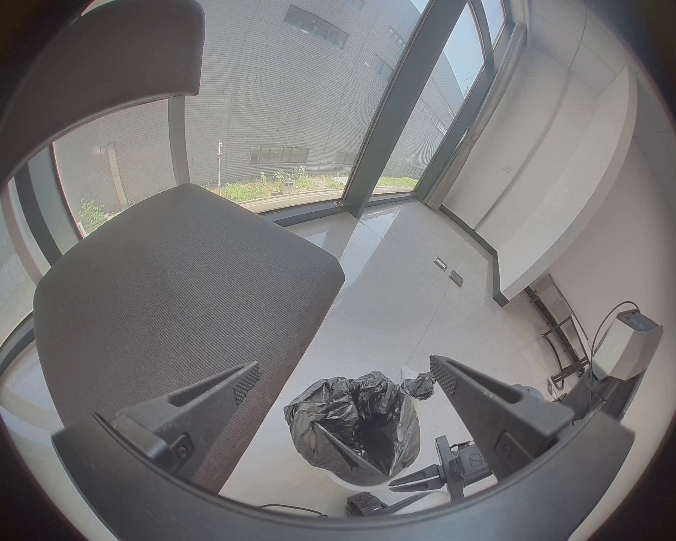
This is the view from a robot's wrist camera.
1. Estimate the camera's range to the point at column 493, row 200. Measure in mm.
1844 millimetres.
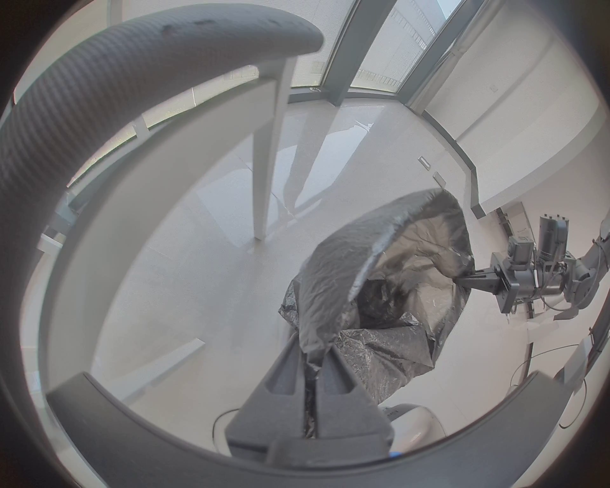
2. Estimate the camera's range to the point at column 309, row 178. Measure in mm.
579 millimetres.
